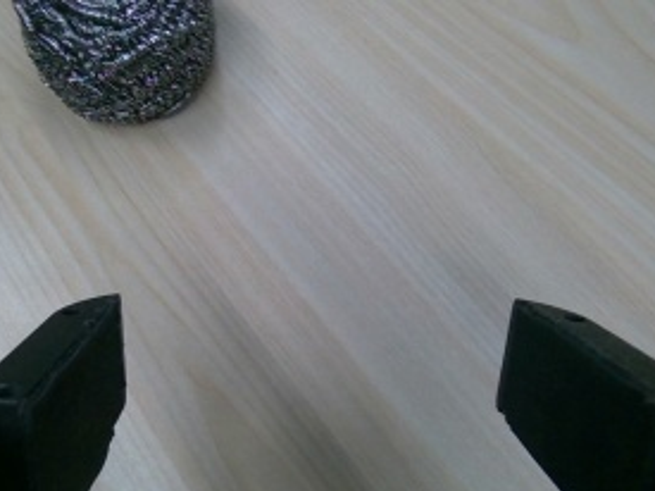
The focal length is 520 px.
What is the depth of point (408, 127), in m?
0.169
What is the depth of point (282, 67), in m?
0.177
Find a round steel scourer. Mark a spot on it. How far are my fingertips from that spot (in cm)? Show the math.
Where the fingertips would meet: at (302, 315), depth ≈ 11.2 cm
Round steel scourer: at (120, 53), depth ≈ 14.2 cm
Ahead = object depth - fingertip depth = 14.2 - 11.2 = 3.0 cm
Right of the fingertips ≈ -4.8 cm
Down from the fingertips ≈ -7.0 cm
Total distance = √(ahead² + right² + down²) = √(3.0² + (-4.8)² + (-7.0)²) = 9.0 cm
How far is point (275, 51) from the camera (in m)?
0.179
